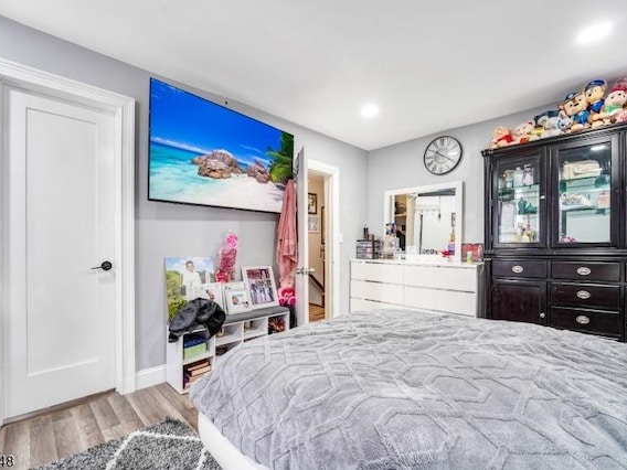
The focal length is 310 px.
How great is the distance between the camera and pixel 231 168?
274 centimetres

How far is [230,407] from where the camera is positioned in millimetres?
1152

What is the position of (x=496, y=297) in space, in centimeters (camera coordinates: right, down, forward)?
(168, 57, 285)

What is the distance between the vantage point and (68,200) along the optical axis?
2.10 meters

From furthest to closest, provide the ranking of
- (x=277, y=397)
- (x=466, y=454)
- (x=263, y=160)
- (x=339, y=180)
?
(x=339, y=180)
(x=263, y=160)
(x=277, y=397)
(x=466, y=454)

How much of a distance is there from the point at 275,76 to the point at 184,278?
1.82 m

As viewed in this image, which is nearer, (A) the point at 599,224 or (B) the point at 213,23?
(B) the point at 213,23

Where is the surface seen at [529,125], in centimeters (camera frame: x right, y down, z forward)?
(199, -102, 287)

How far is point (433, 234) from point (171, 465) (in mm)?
3252

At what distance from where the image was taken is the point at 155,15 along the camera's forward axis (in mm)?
1795

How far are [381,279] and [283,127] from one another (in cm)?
210

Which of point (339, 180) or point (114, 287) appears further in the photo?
point (339, 180)

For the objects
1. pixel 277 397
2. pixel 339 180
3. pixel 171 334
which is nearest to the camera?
pixel 277 397

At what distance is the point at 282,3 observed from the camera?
1711 millimetres

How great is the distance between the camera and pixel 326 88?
2.66 meters

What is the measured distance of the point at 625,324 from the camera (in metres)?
2.24

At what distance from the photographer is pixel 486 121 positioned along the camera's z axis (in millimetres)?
3325

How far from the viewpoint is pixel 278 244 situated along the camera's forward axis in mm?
3121

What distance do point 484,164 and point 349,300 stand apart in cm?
221

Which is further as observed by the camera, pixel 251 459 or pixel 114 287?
pixel 114 287

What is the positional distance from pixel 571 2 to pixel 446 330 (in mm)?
1896

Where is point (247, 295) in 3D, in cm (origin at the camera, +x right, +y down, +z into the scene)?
(-62, 56, 284)

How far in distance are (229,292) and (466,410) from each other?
2.22 m
